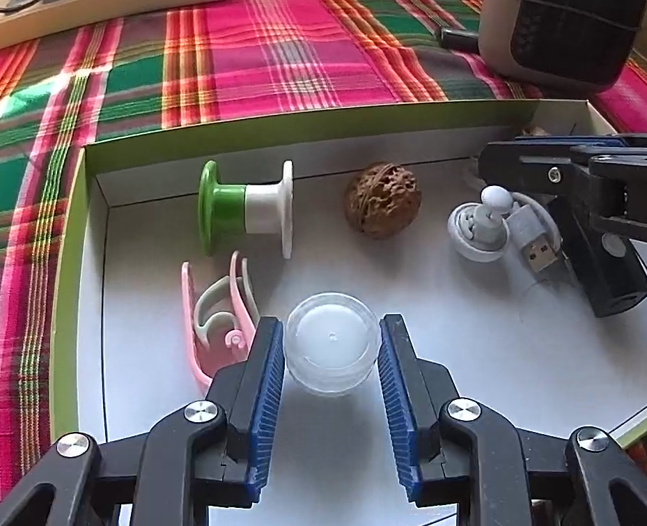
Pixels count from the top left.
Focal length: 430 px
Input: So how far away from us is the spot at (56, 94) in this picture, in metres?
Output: 0.213 metres
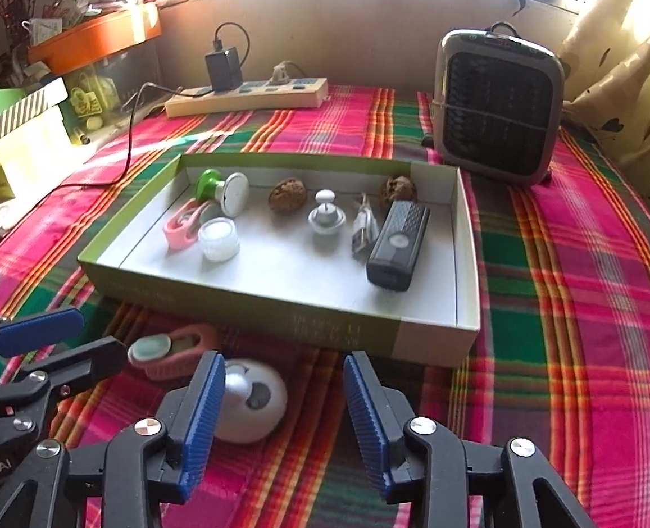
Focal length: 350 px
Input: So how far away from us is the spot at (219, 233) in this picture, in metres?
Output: 0.225 metres
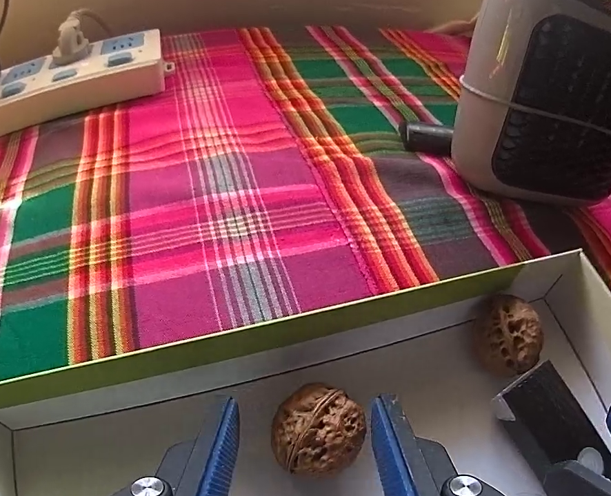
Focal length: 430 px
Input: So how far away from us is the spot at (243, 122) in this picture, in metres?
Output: 0.256 metres
